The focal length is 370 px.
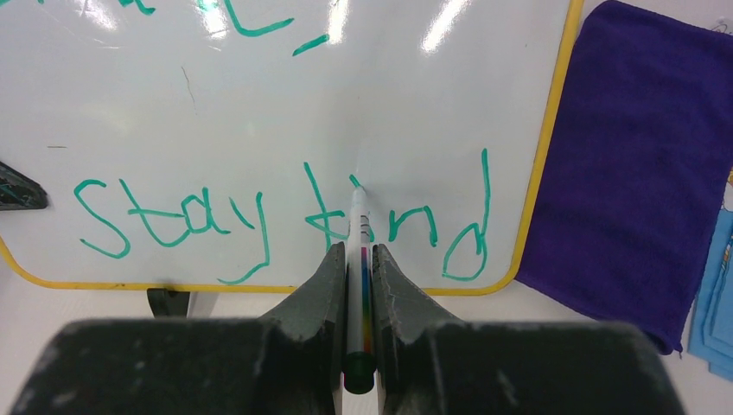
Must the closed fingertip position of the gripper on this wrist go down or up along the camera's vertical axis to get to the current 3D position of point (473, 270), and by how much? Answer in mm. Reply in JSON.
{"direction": "down", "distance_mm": 25}

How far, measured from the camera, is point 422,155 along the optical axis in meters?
0.214

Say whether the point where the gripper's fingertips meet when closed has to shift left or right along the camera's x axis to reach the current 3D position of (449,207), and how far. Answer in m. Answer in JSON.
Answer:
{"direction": "right", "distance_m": 0.054}

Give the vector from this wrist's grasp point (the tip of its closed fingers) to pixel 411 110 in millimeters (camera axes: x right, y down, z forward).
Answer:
(27, -70, 52)

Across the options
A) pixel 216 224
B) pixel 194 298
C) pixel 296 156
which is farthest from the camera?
pixel 194 298

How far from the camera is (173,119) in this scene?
8.37 inches

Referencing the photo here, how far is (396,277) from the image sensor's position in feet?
0.345

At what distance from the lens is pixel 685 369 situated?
0.248 metres

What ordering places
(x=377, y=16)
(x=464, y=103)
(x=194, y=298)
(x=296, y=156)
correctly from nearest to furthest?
(x=377, y=16)
(x=464, y=103)
(x=296, y=156)
(x=194, y=298)

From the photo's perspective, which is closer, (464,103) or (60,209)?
(464,103)

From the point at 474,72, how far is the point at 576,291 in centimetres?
17.3

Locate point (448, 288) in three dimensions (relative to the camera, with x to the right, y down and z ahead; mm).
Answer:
(58, 55, 260)

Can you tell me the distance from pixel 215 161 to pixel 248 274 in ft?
0.280

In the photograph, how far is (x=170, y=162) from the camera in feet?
0.741

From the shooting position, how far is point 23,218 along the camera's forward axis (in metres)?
0.252

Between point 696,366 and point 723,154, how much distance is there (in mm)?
167

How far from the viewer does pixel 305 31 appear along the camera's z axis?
0.183 meters

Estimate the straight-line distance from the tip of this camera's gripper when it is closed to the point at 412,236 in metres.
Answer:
0.097

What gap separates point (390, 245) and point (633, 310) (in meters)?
0.172

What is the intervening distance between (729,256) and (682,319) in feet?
0.218

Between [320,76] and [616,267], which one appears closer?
[320,76]

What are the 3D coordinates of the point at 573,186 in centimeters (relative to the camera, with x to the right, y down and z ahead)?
(16.4, -1.8, 29.2)

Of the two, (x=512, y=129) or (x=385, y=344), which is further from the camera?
(x=512, y=129)

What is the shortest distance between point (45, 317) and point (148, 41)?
247mm

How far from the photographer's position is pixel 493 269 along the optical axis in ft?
0.823

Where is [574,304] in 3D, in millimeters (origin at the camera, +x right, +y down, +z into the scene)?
(147, 67, 260)

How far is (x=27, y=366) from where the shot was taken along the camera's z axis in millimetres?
281
